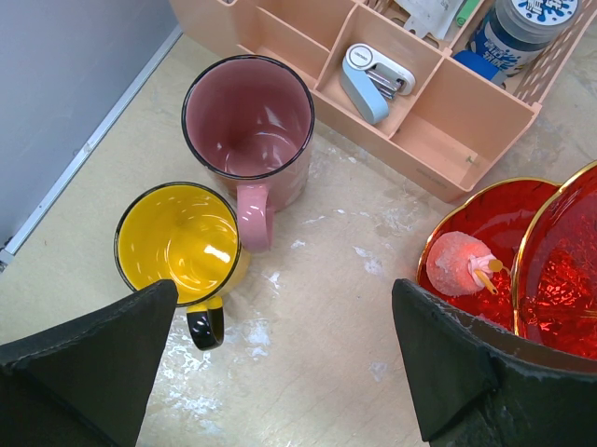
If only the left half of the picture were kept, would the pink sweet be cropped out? yes
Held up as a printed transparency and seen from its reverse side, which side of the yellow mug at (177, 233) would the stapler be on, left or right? left
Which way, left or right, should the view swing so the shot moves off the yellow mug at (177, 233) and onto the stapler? right
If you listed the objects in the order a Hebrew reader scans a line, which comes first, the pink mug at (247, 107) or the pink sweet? the pink sweet
